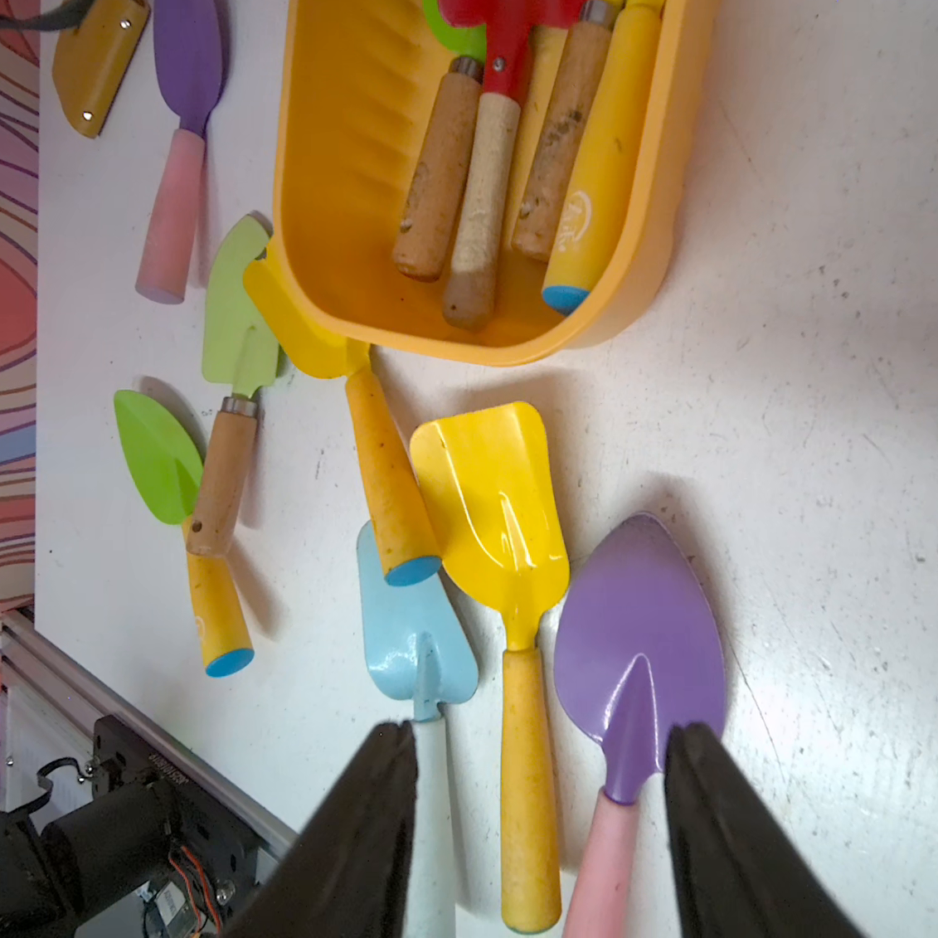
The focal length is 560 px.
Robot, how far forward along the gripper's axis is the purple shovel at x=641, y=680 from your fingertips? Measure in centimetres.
Approximately 10 cm.

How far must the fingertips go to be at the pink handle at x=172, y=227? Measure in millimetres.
approx 382 mm

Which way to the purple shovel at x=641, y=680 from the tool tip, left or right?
From what I can see, right.

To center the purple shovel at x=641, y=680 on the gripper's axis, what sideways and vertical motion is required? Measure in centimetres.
The gripper should go 3 cm right and 9 cm down.

